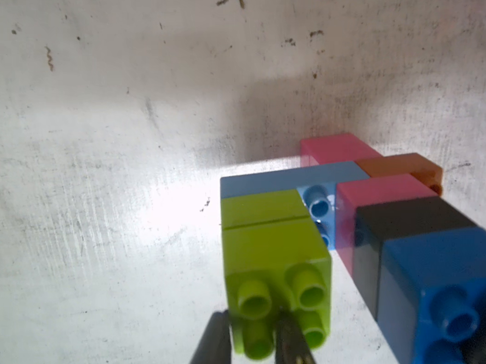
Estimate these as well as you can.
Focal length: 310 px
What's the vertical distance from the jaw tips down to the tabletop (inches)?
3.7 inches.
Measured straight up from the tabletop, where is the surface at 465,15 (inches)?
0.0 inches.
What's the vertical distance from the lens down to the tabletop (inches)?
6.6 inches.
